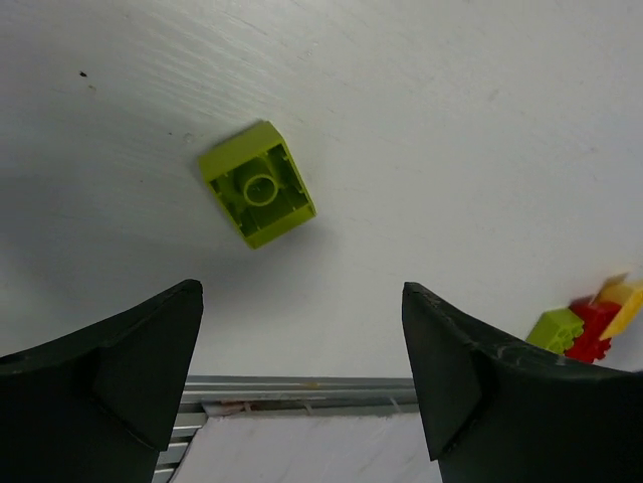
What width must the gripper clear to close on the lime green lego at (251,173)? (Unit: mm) 31 mm.
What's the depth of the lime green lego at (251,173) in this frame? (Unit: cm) 14.3 cm.
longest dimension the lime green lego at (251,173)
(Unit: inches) 1.7 in.
